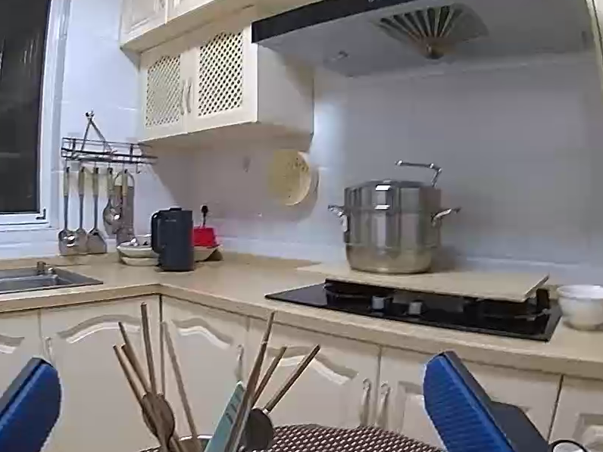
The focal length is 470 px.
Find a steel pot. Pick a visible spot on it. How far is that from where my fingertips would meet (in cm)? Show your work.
Where the fingertips would meet: pixel (244, 354), depth ≈ 12.9 cm
Steel pot: pixel (392, 219), depth ≈ 112.6 cm
Forward = object depth - fingertip depth = 112.6 - 12.9 = 99.7 cm
Right of the fingertips ≈ 38.0 cm
Down from the fingertips ≈ -5.3 cm
Total distance = √(forward² + right² + down²) = √(99.7² + 38.0² + (-5.3)²) = 106.8 cm
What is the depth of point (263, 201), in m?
1.906
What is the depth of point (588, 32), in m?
0.877
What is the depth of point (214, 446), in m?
0.376
